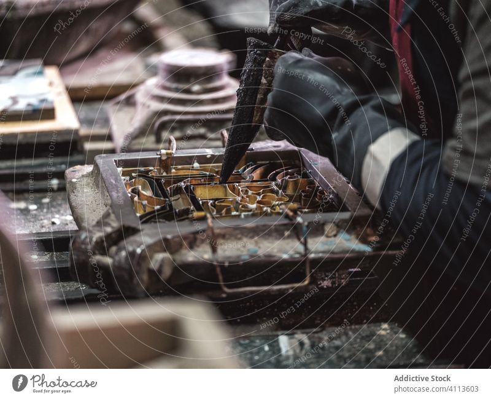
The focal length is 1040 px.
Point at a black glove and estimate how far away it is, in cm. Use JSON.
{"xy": [328, 110], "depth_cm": 94.8}
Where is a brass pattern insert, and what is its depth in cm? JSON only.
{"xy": [227, 197], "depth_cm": 104.8}
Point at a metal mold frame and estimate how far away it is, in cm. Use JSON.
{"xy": [173, 242], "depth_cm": 92.1}
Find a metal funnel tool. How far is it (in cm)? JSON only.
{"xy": [249, 102], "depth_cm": 98.3}
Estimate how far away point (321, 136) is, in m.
0.96
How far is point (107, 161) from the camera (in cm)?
108.3
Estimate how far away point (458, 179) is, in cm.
86.3
